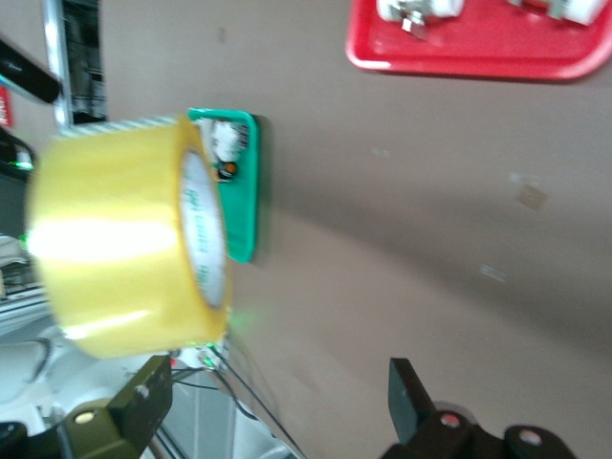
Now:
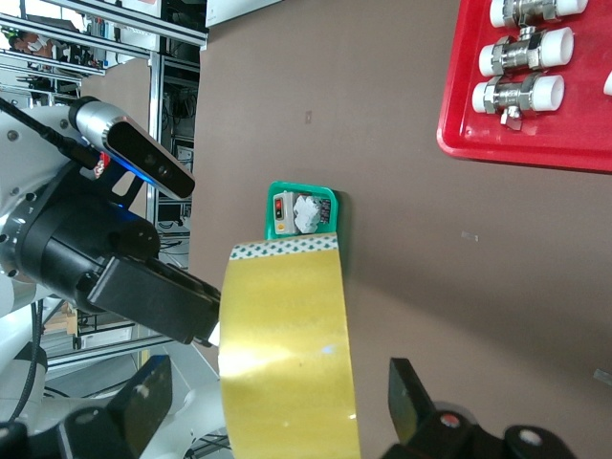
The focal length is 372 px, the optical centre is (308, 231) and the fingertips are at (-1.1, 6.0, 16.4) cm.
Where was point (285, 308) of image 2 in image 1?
[106, 180]
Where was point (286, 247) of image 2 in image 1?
[123, 126]
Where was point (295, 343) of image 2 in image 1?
[115, 214]
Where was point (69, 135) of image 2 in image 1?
out of view
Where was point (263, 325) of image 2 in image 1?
[81, 198]
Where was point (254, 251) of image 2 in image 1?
[88, 132]
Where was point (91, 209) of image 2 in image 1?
out of view
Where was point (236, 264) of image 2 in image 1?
[64, 142]
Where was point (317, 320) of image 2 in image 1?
[141, 191]
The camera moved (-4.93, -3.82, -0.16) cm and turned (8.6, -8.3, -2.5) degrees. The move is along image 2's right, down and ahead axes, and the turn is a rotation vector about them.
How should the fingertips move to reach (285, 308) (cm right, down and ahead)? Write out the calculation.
Same point in image 1: (106, 180)
Lens distortion: small
Without the rotation = (106, 180) rotated by (-8.6, 8.3, 2.5) degrees = (174, 231)
Disparity in x = 174 - 285 = -111 px
Pixels from centre = 174 - 308 = -134 px
Depth = (focal length × move right - pixels from centre × move ahead) / disparity = (372 × (-4.93) - (-134) × (-0.16)) / (-111) = (-1833.96 - 21.44) / (-111) = -1855.4 / (-111) = 16.7 cm
Right of the camera = (x - centre x) × depth / focal length = (285 - 308) × 16.7 / 372 = -1.0 cm
Down from the camera = (y - centre y) × depth / focal length = (308 - 231) × 16.7 / 372 = 3.5 cm
Offset = (right, down, depth) - fingertips = (-1.0, 3.5, 16.7) - (-1.1, 6.0, 16.4) = (0.1, -2.5, 0.3) cm
Between the fingers? no
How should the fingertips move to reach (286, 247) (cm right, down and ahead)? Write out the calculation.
Same point in image 1: (123, 126)
Lens distortion: small
Without the rotation = (123, 126) rotated by (-8.6, 8.3, 2.5) degrees = (194, 182)
Disparity in x = 194 - 286 = -92 px
Pixels from centre = 194 - 308 = -114 px
Depth = (focal length × move right - pixels from centre × move ahead) / disparity = (372 × (-4.93) - (-114) × (-0.16)) / (-92) = (-1833.96 - 18.24) / (-92) = -1852.2 / (-92) = 20.1 cm
Right of the camera = (x - centre x) × depth / focal length = (286 - 308) × 20.1 / 372 = -1.2 cm
Down from the camera = (y - centre y) × depth / focal length = (247 - 231) × 20.1 / 372 = 0.9 cm
Offset = (right, down, depth) - fingertips = (-1.2, 0.9, 20.1) - (-1.1, 6.0, 16.4) = (-0.1, -5.1, 3.7) cm
Between the fingers? no
